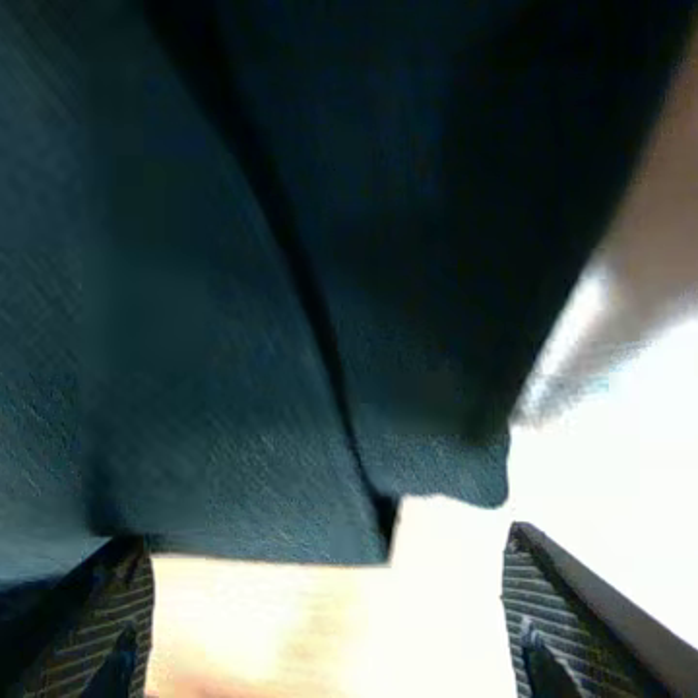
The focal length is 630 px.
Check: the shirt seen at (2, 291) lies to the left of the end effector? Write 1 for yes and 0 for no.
1
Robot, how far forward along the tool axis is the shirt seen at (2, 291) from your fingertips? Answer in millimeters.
About 8 millimeters
